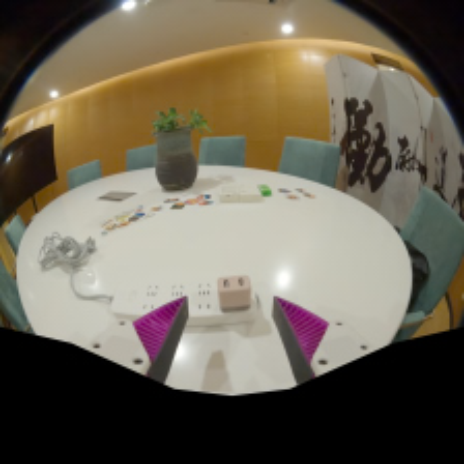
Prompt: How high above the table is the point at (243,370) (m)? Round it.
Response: 0.00 meters

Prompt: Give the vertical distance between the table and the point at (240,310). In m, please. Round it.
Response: 0.03 meters

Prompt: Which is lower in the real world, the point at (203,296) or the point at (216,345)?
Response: The point at (216,345)

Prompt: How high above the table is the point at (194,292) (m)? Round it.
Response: 0.03 meters

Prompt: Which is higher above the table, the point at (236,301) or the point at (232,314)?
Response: The point at (236,301)

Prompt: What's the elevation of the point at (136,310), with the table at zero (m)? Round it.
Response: 0.03 meters

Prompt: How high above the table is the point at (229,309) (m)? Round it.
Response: 0.03 meters

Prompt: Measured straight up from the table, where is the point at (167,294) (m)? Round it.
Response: 0.03 meters

